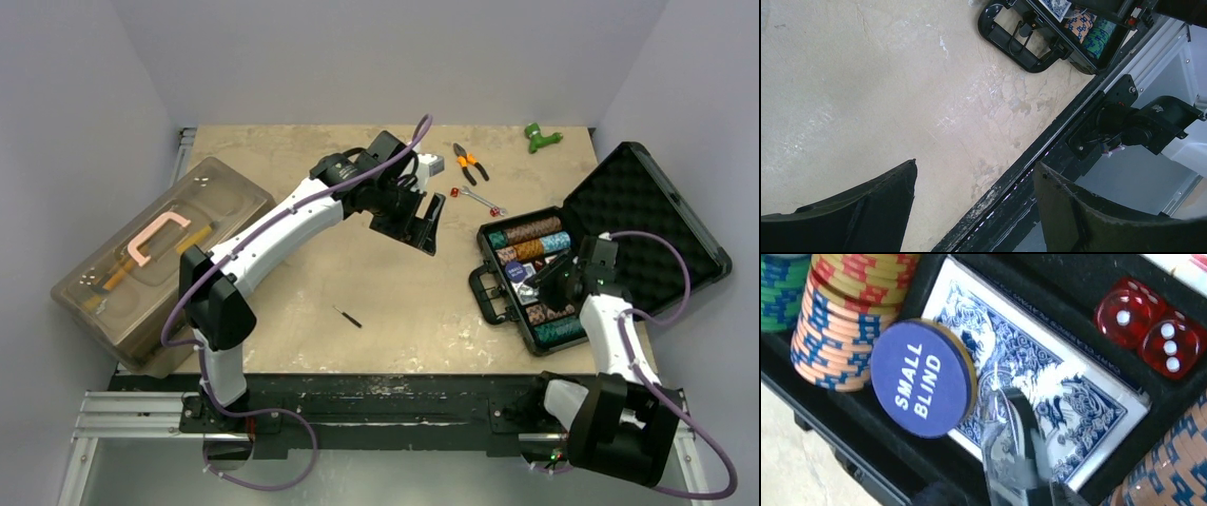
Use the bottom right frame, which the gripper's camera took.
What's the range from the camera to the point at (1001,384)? About 0.166 metres
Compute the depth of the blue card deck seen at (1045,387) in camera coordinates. About 0.158 metres
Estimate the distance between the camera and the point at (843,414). About 0.196 metres
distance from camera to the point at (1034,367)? About 0.159 metres
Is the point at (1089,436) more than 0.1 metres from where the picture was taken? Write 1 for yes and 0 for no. 1
